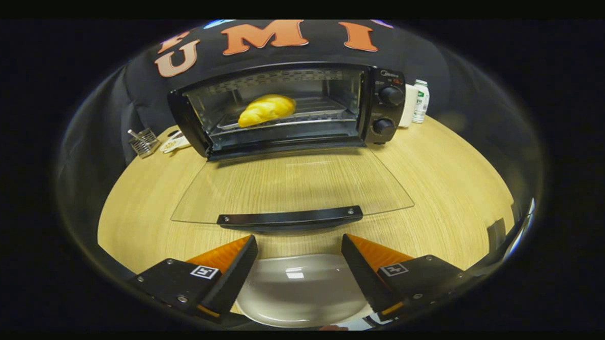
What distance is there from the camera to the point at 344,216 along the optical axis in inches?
6.11

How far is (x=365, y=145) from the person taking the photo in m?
0.270

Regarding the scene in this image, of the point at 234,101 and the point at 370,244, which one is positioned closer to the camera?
the point at 370,244

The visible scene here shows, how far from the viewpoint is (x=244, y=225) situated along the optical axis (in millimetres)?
154

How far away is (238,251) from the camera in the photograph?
110 mm

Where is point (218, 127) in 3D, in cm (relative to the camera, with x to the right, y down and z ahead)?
(-15.7, -9.5, 27.7)

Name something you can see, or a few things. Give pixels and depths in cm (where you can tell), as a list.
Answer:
- white plate [300,292]: 11.2 cm
- small wire holder [144,142]
- white packet [175,142]: 38.6 cm
- black door handle [290,217]: 15.7 cm
- black toaster oven [284,106]: 23.2 cm
- white container [409,105]: 32.9 cm

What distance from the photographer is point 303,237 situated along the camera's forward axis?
6.81 inches

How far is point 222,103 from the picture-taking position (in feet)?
1.067

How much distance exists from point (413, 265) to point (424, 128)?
0.477 meters

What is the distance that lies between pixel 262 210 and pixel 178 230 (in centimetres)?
13.9

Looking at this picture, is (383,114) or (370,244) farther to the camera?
(383,114)

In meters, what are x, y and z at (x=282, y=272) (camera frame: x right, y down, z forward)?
(-0.018, 0.112, 0.130)

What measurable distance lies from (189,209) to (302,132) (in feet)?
0.802

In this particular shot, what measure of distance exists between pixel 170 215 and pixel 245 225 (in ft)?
0.543

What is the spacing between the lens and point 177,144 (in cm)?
36.7

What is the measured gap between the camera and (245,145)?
284 millimetres

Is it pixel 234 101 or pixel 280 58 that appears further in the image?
pixel 234 101
